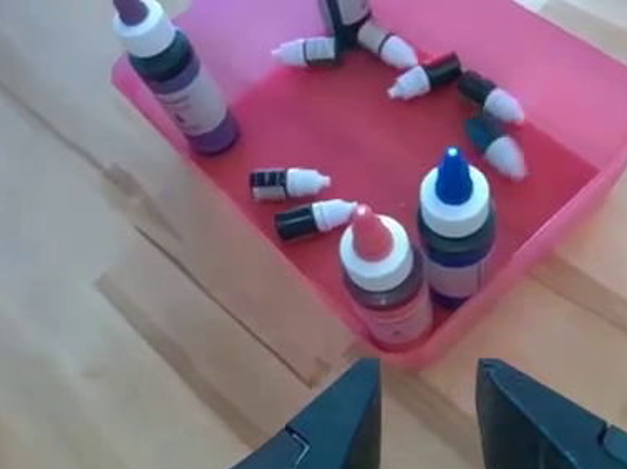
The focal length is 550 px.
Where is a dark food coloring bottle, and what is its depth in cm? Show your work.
Location: (165, 60)
Edge pixels: (149, 89), (196, 57)
Apparent span = √((196 − 149)² + (89 − 57)²) = 57 px
True span ≈ 3.2 cm
Distance = focal length × true span ÷ apparent span = 550 × 3.2 ÷ 57 = 30.9 cm
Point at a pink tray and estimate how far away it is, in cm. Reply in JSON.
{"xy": [319, 116], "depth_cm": 36.3}
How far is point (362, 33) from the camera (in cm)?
36.9
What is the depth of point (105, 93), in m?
0.401
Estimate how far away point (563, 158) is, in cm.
32.5
